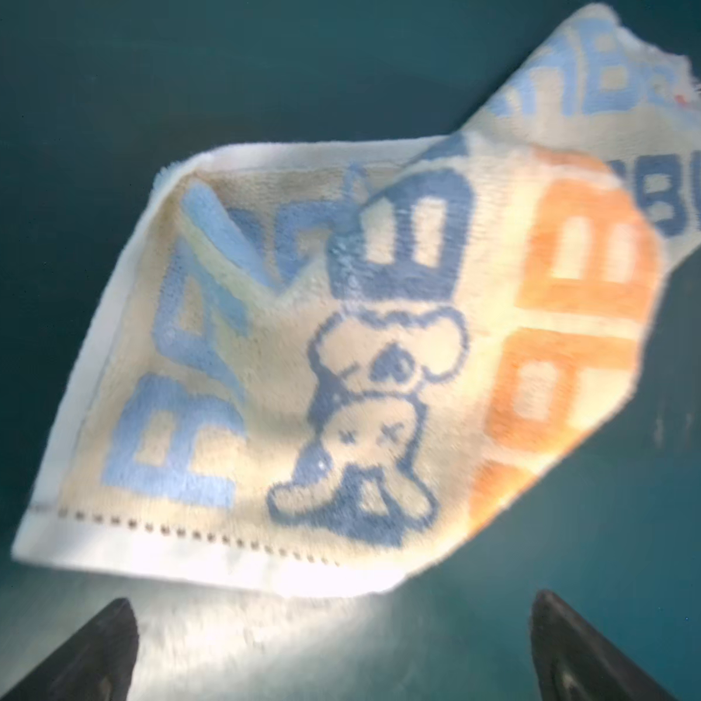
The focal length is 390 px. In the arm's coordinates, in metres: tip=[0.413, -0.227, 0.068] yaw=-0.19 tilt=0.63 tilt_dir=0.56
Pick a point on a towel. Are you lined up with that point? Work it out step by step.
Towel: pixel (370, 329)
Spot straight below the gripper: (267, 520)
Error right in the image ≈ 0.029 m
Error up in the image ≈ 0.060 m
Image right, in the arm's axes = (cos(yaw), sin(yaw)) = (cos(-0.19), sin(-0.19)) = (0.982, -0.189)
Image up, in the arm's axes = (-sin(yaw), cos(yaw)) = (0.189, 0.982)
Move = error right × image right + error up × image up = 0.029 × (0.982, -0.189) + 0.060 × (0.189, 0.982) = (0.040, 0.053) m
New position = tip + move = (0.413, -0.227) + (0.040, 0.053) = (0.453, -0.174) m
Length of the move = √(0.040² + 0.053²) = 0.066 m
Lined up (within 0.02 m)? 0.066 ≥ 0.02, so no
